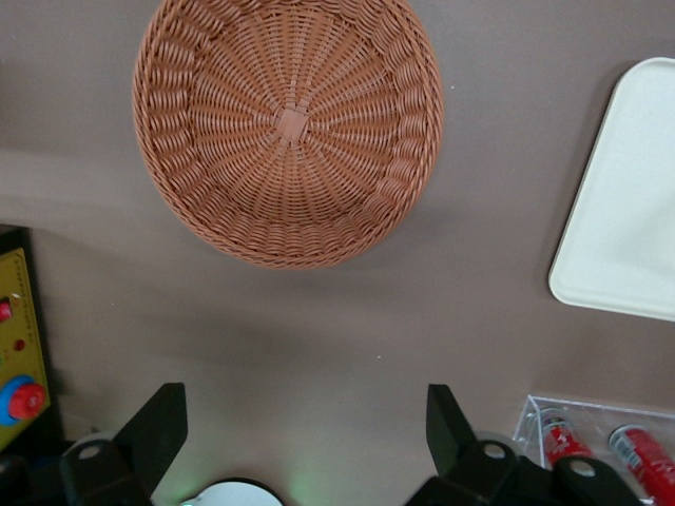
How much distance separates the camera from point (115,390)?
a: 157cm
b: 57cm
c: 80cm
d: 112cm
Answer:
b
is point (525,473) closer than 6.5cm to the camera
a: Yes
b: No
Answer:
b
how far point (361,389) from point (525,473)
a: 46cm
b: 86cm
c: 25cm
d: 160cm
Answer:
a
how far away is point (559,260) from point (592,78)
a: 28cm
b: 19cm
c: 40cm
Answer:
b
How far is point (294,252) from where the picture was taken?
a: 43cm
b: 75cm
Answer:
a
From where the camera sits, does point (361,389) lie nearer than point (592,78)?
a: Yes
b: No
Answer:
b
